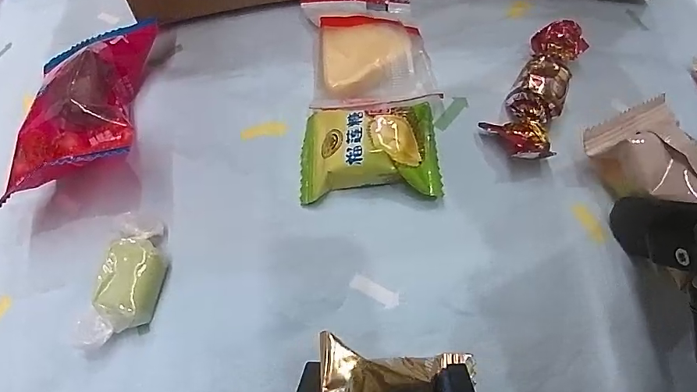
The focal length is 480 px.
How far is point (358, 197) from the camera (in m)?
0.146
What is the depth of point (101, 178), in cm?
14.6
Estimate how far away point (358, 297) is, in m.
0.135
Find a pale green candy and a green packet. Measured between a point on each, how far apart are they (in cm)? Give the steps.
Pale green candy: pixel (132, 273), depth ≈ 12.8 cm
Green packet: pixel (349, 147), depth ≈ 13.7 cm
Gap across the image ≈ 7.4 cm
Depth gap = 13.7 − 12.8 = 0.9 cm
Straight-line distance = √(gap across the image² + depth gap²) = √(7.4² + 0.9²) = 7.5 cm
